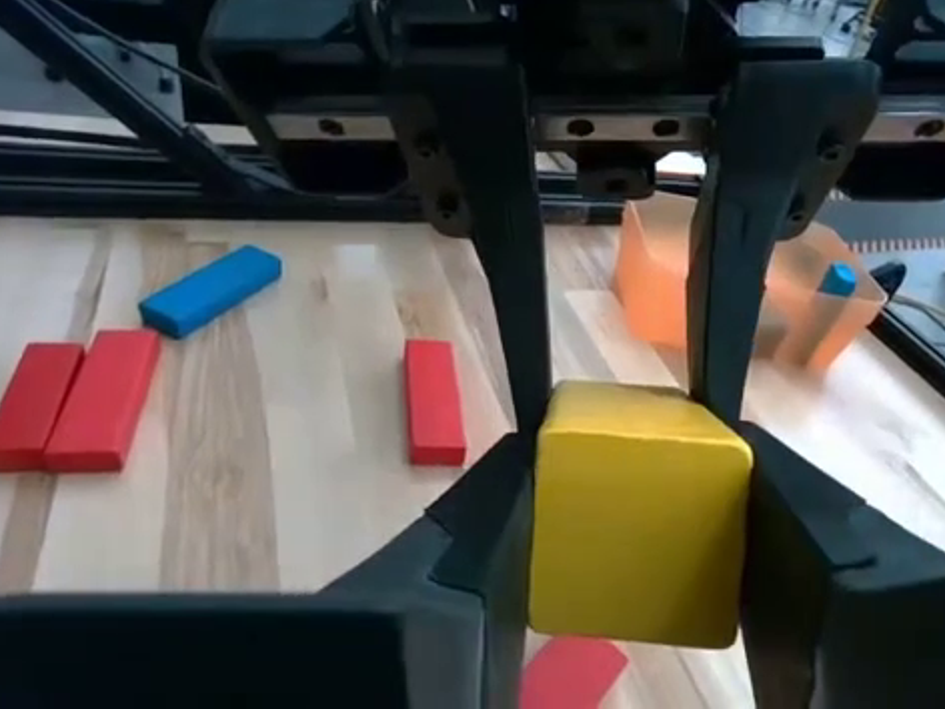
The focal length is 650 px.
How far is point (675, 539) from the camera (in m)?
0.089
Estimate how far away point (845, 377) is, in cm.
50.2
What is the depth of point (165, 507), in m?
0.293
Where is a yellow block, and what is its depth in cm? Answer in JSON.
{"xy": [643, 467], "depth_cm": 8.8}
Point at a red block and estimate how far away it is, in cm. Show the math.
Position in the image: (91, 439)
Edge pixels: (71, 391), (139, 413)
Apparent span = √((139 - 71)² + (413 - 391)²) = 71 px
Physical span ≈ 3.5 cm
Distance = focal length × physical span / apparent span = 650 × 3.5 / 71 = 32.0 cm
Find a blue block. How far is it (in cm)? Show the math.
Position in the image: (221, 285)
Edge pixels: (150, 325), (276, 256)
Apparent span = √((276 - 150)² + (325 - 256)²) = 144 px
Physical span ≈ 9.4 cm
Distance = focal length × physical span / apparent span = 650 × 9.4 / 144 = 42.4 cm
